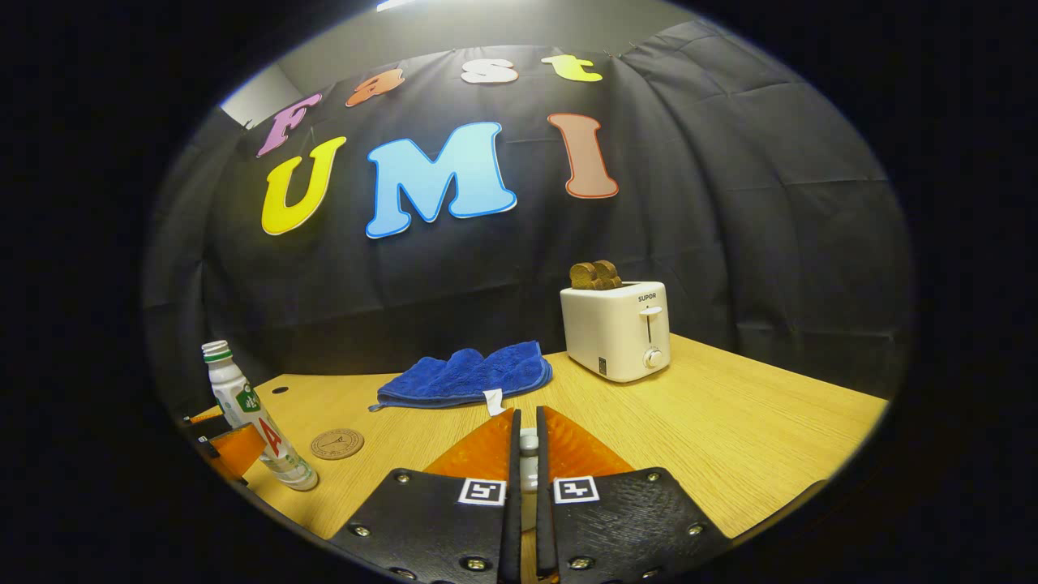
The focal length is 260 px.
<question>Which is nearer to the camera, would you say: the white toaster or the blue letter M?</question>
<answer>Of the white toaster and the blue letter M, the camera is closer to the white toaster.</answer>
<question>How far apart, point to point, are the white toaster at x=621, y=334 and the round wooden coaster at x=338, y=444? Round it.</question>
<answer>A straight line from the white toaster at x=621, y=334 to the round wooden coaster at x=338, y=444 would be 46 cm long.</answer>
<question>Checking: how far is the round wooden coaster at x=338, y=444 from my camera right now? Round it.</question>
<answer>Along the camera's viewing axis, the round wooden coaster at x=338, y=444 is 23 cm out.</answer>
